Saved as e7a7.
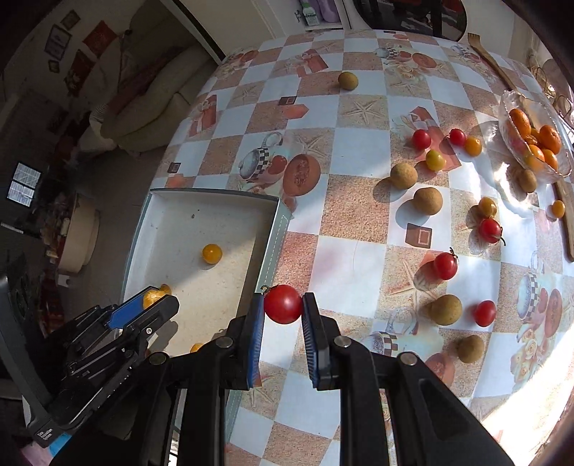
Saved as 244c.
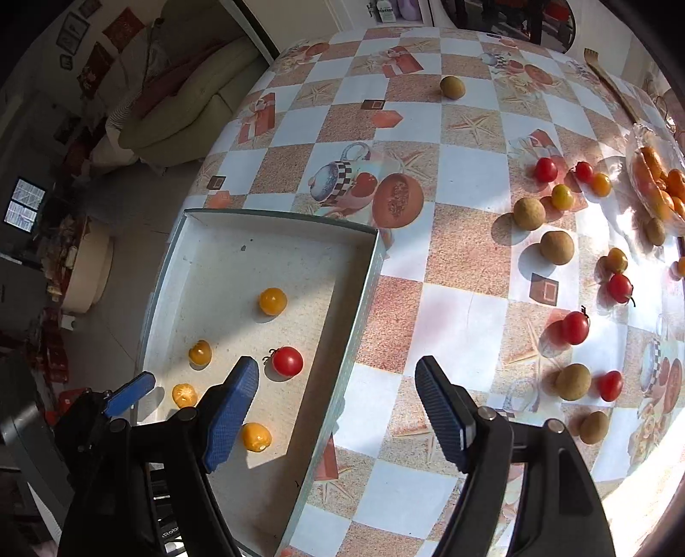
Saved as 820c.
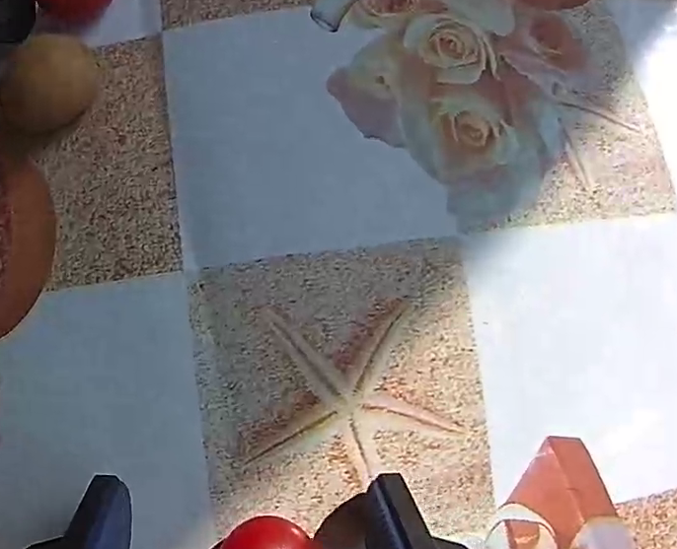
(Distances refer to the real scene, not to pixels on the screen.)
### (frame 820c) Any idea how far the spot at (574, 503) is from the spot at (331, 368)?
6.4 centimetres.

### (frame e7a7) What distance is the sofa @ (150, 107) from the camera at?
77.0 centimetres.

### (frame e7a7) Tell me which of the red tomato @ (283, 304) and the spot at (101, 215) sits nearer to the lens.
The red tomato @ (283, 304).

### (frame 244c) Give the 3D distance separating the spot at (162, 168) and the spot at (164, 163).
28.9 centimetres.

